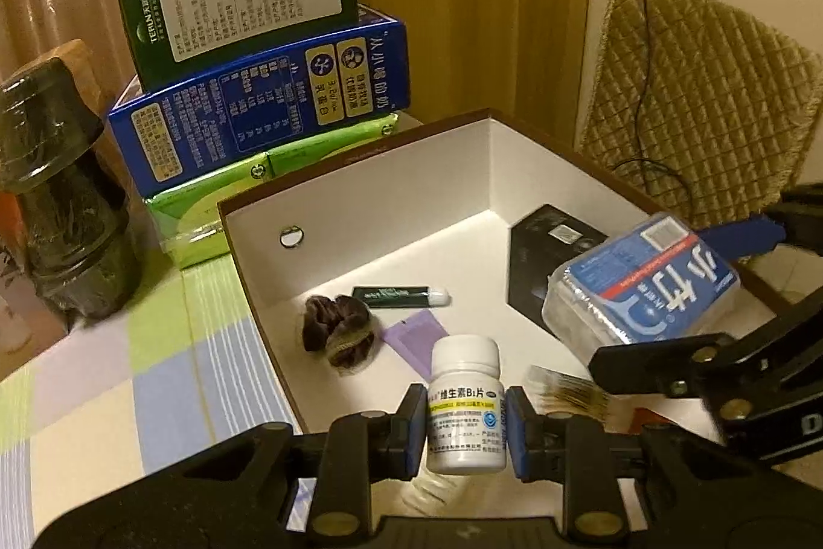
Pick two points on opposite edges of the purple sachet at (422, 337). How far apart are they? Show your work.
Physical span ≈ 4.0 cm
Endpoints: (402, 358), (438, 321)
Span in pixels = √((438 − 402)² + (358 − 321)²) = 52 px
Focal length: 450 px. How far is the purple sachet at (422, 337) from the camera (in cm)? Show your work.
Depth = focal length × physical span ÷ span in pixels = 450 × 4.0 ÷ 52 = 34.6 cm
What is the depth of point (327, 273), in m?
0.38
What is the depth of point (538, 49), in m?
0.77
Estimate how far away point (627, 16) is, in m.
0.66
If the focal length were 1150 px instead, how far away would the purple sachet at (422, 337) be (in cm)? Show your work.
Depth = focal length × physical span ÷ span in pixels = 1150 × 4.0 ÷ 52 = 88.5 cm
